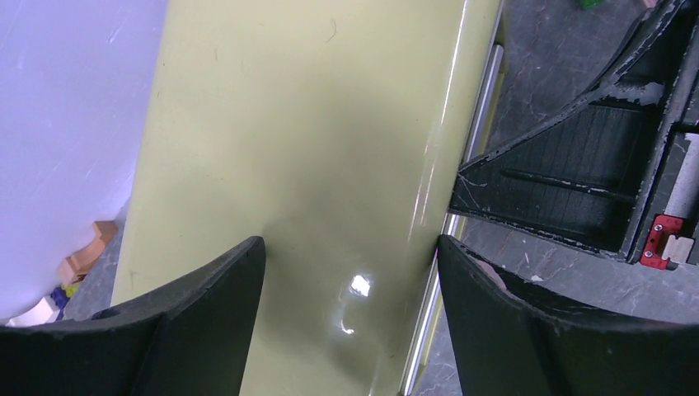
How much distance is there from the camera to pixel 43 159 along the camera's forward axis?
0.37m

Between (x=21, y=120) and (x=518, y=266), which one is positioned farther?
(x=21, y=120)

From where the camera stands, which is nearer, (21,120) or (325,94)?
(325,94)

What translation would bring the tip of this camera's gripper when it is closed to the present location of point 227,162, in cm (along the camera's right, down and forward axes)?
(-5.4, -3.4, 0.7)

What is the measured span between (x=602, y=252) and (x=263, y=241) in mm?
133

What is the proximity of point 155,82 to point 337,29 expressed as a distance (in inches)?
3.60

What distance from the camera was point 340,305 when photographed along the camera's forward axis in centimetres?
14.3

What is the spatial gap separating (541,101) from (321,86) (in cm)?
21.4

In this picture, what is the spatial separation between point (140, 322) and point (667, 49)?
177 mm

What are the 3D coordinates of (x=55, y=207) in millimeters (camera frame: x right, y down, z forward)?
(-363, 10, 427)

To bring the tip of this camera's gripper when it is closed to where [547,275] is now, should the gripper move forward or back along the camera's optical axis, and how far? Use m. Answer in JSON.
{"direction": "forward", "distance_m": 0.128}

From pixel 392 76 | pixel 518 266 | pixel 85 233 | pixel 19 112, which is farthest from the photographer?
pixel 85 233

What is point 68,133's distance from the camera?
368 mm

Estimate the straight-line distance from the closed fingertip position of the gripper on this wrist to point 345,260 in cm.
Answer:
1.0

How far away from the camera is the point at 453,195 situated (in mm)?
164

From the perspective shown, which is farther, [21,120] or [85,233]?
[85,233]

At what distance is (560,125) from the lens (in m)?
0.14

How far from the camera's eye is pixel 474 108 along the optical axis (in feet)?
0.46

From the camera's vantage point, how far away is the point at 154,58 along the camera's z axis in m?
0.37

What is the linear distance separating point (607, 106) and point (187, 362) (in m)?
0.16

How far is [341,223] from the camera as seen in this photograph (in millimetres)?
142

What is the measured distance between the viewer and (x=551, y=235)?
0.478 ft

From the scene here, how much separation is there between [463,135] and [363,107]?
41 millimetres

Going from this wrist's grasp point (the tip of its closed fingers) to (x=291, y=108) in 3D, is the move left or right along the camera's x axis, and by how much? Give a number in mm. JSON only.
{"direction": "left", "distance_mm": 24}

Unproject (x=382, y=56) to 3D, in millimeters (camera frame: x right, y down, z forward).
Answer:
(11, -55, 137)

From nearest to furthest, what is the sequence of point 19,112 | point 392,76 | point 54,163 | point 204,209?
1. point 392,76
2. point 204,209
3. point 19,112
4. point 54,163

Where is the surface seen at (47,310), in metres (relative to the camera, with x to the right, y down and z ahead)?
(-0.451, 0.163, 0.517)
